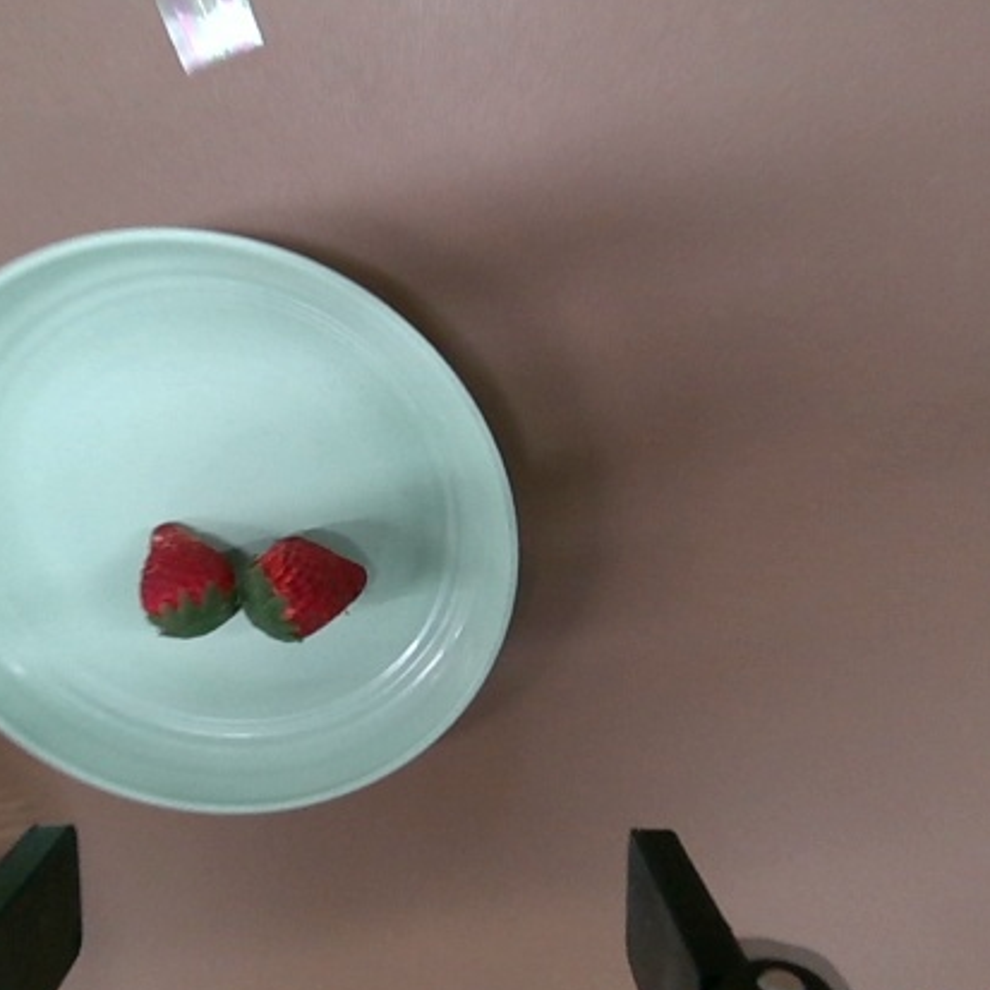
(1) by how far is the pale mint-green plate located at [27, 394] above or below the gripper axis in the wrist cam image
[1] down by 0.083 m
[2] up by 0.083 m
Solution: 2
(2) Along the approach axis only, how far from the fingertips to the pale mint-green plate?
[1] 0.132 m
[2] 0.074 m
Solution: 1
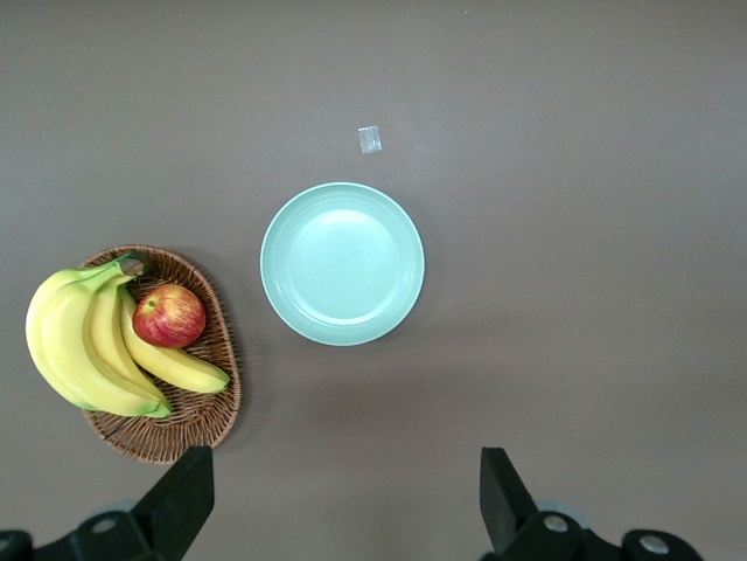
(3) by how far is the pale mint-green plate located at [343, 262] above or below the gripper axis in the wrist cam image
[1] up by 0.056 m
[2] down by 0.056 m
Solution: 1
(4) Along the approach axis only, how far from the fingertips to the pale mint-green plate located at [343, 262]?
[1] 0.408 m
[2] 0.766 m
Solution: 1
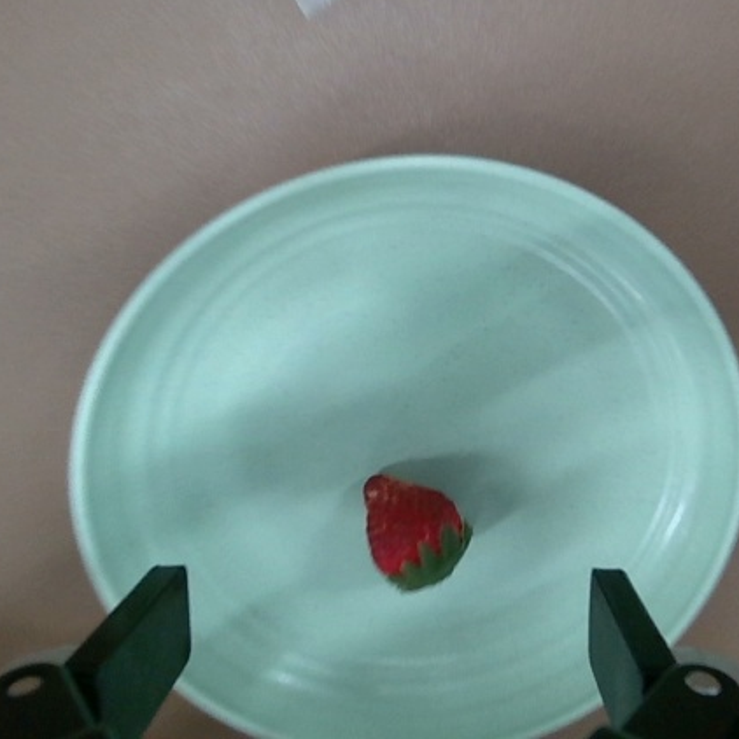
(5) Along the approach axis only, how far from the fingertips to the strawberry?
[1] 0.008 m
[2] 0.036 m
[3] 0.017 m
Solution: 2
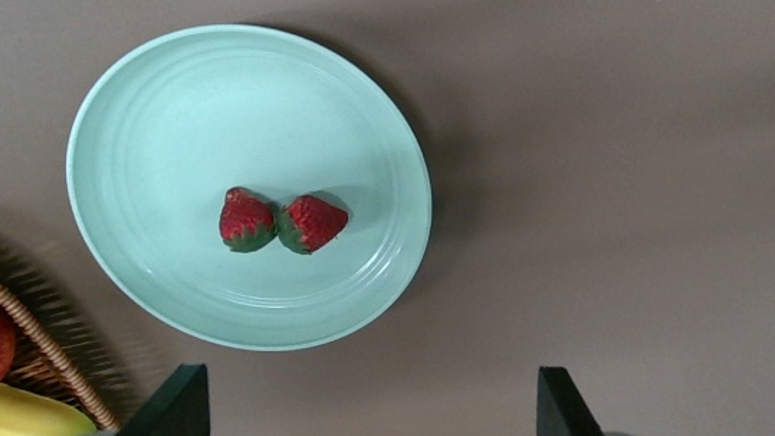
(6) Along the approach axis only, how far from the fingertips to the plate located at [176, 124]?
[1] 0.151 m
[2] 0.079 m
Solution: 1
